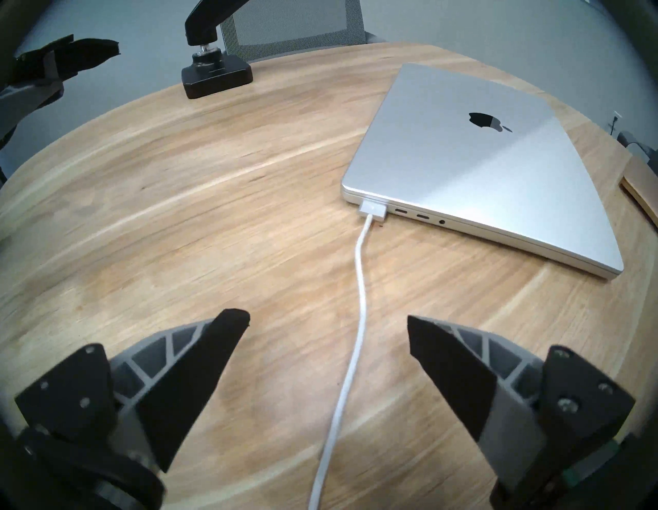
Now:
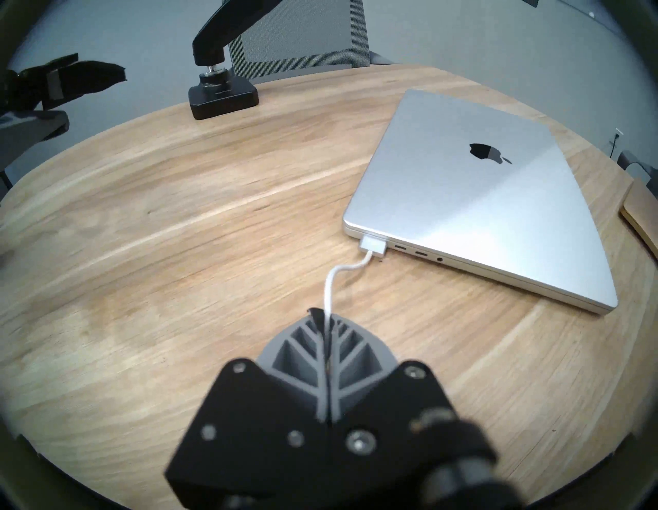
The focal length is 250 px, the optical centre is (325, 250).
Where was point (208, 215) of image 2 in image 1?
[203, 187]
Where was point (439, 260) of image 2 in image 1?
[441, 223]
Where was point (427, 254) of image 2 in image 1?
[429, 216]
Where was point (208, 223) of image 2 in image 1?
[204, 195]
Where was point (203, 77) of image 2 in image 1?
[196, 57]
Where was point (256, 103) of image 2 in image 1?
[250, 81]
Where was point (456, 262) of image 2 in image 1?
[459, 224]
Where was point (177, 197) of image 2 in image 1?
[172, 172]
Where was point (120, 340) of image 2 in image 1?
[115, 312]
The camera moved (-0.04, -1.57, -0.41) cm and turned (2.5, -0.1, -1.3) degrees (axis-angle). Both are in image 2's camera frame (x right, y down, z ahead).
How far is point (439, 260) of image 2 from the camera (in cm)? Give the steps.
Same point in image 1: (441, 223)
Lens distortion: small
Without the rotation = (441, 223) rotated by (-2.5, 0.1, 1.3) degrees = (442, 237)
Parallax in y = 237 - 260 = -23 px
Pixels from centre = 237 - 250 = -13 px
Depth = (focal length * move down - pixels from centre * move ahead) / parallax = (250 * (-1.57) - (-13) * (-0.41)) / (-23) = (-392.5 - 5.33) / (-23) = -397.83 / (-23) = 17.3 cm
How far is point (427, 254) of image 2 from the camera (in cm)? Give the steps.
Same point in image 1: (429, 216)
Lens distortion: small
Without the rotation = (429, 216) rotated by (-2.5, 0.1, 1.3) degrees = (430, 229)
Parallax in y = 229 - 254 = -25 px
Pixels from centre = 229 - 250 = -21 px
Depth = (focal length * move down - pixels from centre * move ahead) / parallax = (250 * (-1.57) - (-21) * (-0.41)) / (-25) = (-392.5 - 8.61) / (-25) = -401.11 / (-25) = 16.0 cm
